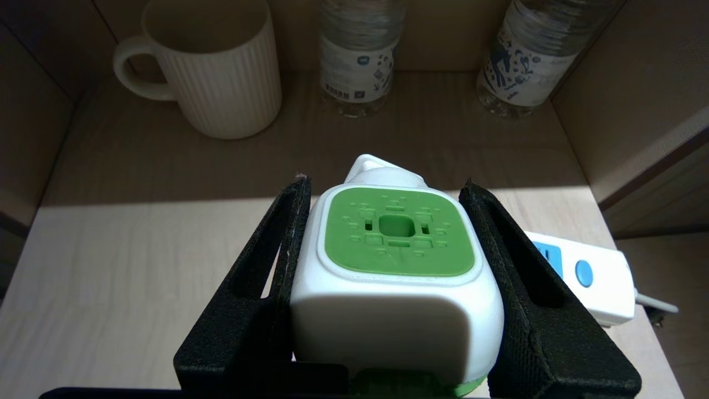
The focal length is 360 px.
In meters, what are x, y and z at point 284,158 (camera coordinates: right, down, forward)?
(-0.062, -0.041, 0.318)

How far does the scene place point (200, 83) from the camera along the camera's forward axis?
26.5cm

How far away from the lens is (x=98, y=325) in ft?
0.802

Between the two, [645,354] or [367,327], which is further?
[645,354]

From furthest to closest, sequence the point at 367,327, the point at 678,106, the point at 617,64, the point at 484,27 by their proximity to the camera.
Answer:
1. the point at 484,27
2. the point at 617,64
3. the point at 678,106
4. the point at 367,327

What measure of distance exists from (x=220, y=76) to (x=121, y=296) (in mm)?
172

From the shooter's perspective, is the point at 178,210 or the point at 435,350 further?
the point at 178,210

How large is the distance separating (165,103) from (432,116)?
253 mm

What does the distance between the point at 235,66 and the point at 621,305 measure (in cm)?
31.8

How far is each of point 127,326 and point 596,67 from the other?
1.397ft

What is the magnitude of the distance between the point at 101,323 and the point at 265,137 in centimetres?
18.8

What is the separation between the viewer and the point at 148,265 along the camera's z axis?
0.873 feet

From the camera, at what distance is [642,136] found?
0.276 m

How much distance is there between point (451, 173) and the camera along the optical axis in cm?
32.4

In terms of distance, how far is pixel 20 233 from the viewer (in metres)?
0.273

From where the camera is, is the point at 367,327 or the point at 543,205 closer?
the point at 367,327

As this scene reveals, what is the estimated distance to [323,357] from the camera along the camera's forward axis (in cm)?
7.0

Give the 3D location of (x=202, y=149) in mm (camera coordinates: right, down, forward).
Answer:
(-134, -48, 316)

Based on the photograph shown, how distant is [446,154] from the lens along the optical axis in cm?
33.5

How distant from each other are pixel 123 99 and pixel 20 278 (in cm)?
17.1

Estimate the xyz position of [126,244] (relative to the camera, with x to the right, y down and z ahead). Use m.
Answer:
(-0.173, 0.030, 0.272)

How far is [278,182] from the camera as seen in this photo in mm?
306

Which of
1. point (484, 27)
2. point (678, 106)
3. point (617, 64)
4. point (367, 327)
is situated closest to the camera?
point (367, 327)
